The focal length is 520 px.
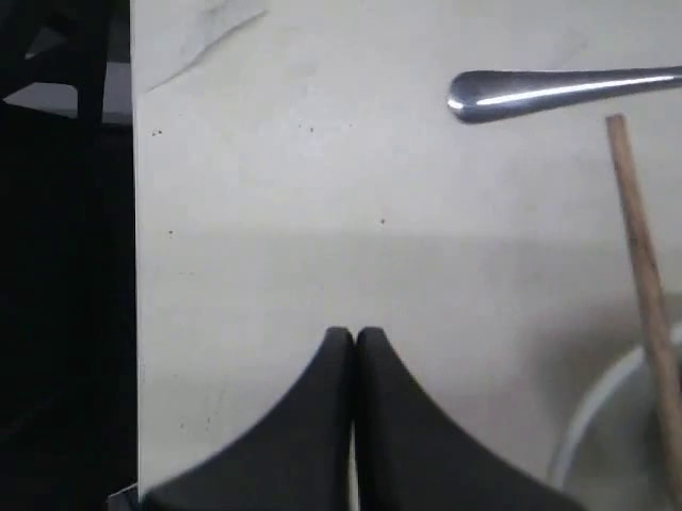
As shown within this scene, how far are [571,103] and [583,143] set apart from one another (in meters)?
0.015

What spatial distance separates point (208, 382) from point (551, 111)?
0.174 m

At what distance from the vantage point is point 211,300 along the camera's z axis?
8.60 inches

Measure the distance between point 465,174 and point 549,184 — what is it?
1.23 inches

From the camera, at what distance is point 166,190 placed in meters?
0.218

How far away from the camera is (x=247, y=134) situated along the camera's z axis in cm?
21.3

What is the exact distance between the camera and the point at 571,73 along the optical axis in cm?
19.6

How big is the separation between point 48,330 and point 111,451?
6.1 centimetres

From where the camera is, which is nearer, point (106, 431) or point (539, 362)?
point (539, 362)

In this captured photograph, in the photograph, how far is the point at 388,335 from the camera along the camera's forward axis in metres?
0.211

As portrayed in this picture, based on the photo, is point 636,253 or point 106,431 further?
point 106,431

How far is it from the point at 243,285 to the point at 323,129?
0.235ft

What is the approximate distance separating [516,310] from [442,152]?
0.067m

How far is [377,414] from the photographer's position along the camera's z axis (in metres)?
0.080

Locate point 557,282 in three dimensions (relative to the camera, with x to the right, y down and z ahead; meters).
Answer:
(0.083, 0.018, 0.201)

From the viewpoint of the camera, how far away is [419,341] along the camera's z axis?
209mm

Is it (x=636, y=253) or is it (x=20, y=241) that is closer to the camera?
(x=636, y=253)

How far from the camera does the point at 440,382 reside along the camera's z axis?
8.21 inches

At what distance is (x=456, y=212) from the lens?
0.205 meters

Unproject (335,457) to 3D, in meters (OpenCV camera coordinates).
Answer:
(-0.001, 0.028, 0.066)

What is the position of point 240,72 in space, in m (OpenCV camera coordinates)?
(-0.040, -0.065, 0.212)
